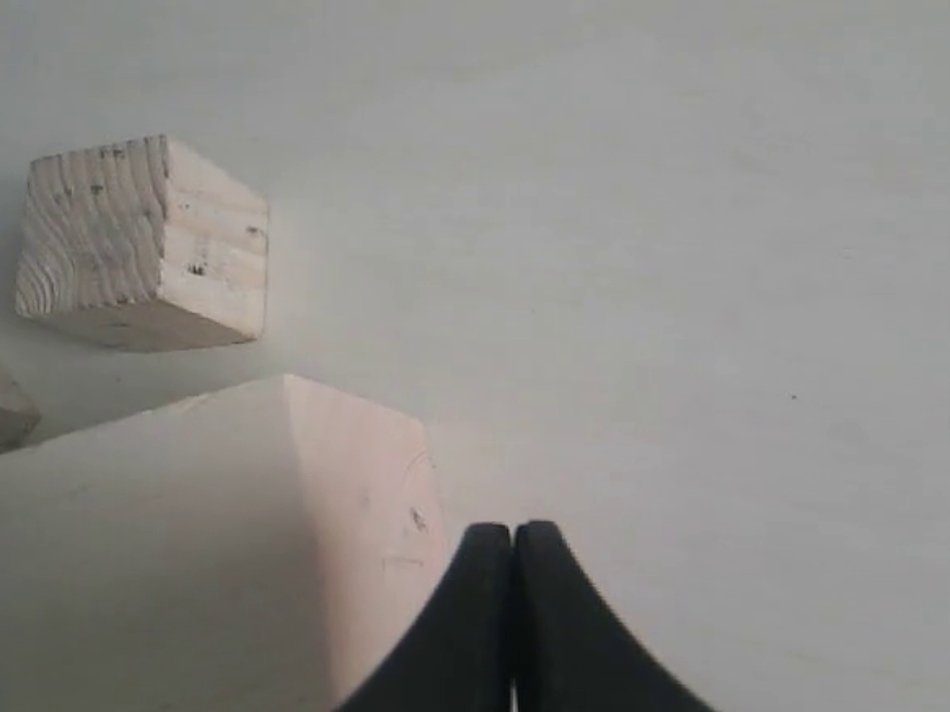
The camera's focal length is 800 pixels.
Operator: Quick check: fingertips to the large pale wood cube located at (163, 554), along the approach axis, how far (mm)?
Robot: 45 mm
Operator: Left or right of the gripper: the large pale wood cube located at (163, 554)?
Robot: left
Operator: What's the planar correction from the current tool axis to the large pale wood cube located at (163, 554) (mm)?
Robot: 72 mm left / 24 mm down
